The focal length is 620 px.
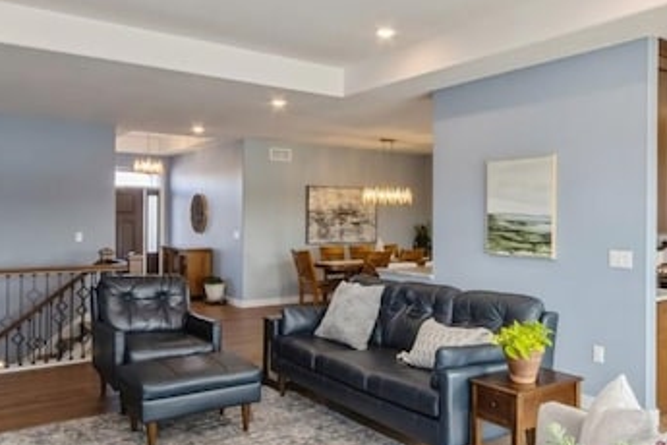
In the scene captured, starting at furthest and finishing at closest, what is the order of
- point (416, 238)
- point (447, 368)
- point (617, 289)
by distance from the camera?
1. point (416, 238)
2. point (617, 289)
3. point (447, 368)

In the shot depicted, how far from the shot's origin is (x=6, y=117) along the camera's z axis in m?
7.39

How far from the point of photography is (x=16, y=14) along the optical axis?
4410mm

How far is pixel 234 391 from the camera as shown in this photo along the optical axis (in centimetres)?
406

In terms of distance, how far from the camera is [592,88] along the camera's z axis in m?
4.37

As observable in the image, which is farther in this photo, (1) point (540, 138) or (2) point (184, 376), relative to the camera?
(1) point (540, 138)

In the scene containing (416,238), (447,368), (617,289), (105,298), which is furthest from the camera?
(416,238)

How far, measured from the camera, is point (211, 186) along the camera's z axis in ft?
34.5

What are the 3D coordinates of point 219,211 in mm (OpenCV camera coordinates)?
(-1848, -181, 10253)

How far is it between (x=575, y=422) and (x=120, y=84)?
15.7 feet

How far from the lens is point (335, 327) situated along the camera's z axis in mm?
4722

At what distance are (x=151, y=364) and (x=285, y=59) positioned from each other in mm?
2977

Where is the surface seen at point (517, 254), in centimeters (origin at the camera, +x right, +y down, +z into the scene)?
(148, 25, 494)

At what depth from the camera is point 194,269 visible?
10.3 meters

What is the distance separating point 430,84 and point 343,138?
161 inches

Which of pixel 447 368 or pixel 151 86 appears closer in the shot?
pixel 447 368

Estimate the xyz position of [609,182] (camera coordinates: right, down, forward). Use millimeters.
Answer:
(1942, -279, 4269)

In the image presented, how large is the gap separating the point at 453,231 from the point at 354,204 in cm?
519

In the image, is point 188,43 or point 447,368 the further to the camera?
point 188,43

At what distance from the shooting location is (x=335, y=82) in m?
6.09

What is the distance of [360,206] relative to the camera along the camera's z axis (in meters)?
10.8

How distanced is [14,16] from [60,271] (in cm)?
290

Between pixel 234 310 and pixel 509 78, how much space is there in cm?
579
